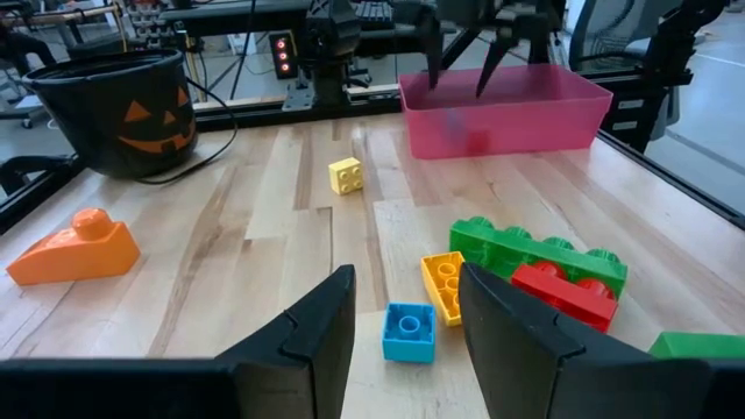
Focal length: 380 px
If the robot finishes with the small blue brick seen at x=408, y=332 and moves on to the red brick seen at x=565, y=292, is its sideways motion in the image to the left or right?

right

If the red brick seen at x=565, y=292 and the orange-yellow brick seen at x=442, y=285 were packed into a tray keeping their left-to-right order from the photo, which end would the orange-yellow brick seen at x=442, y=285 go in, left or right?

left

Where would you grab the green brick seen at x=536, y=249, its right or left side, to pull it in toward the middle of the image?

left

